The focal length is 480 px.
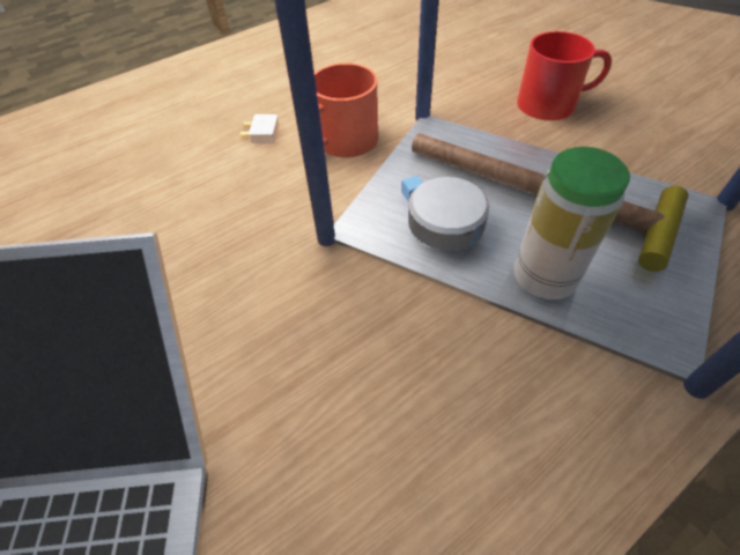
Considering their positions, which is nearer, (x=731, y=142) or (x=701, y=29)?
(x=731, y=142)

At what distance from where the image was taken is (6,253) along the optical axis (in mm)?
316

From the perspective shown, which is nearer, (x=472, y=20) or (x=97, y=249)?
(x=97, y=249)

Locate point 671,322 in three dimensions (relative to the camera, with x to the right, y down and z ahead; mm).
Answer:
(283, 42, 449)

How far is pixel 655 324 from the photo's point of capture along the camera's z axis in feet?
1.47

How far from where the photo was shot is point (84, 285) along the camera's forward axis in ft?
1.07

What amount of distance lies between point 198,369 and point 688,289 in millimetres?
479

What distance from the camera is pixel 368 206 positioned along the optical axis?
55.5cm

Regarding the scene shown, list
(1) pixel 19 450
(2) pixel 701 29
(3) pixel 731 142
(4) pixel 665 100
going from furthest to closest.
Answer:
(2) pixel 701 29
(4) pixel 665 100
(3) pixel 731 142
(1) pixel 19 450

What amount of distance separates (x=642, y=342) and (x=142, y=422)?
43.0 centimetres

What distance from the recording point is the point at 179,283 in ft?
1.65

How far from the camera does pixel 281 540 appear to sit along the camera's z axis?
354 mm

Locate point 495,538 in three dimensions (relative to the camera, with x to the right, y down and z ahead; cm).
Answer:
(9.2, 19.1, 35.1)

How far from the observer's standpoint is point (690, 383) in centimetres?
40.7

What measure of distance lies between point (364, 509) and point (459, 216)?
0.29m

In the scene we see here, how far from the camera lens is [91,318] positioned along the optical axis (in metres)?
0.33

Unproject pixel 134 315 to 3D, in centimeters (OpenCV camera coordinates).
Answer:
(-16.4, 2.6, 33.4)

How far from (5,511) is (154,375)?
158 mm

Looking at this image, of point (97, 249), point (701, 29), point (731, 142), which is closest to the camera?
point (97, 249)

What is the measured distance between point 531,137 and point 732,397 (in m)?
0.38

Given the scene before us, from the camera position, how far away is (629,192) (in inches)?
21.85

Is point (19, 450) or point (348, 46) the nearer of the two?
point (19, 450)

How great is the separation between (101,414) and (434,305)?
0.982 feet
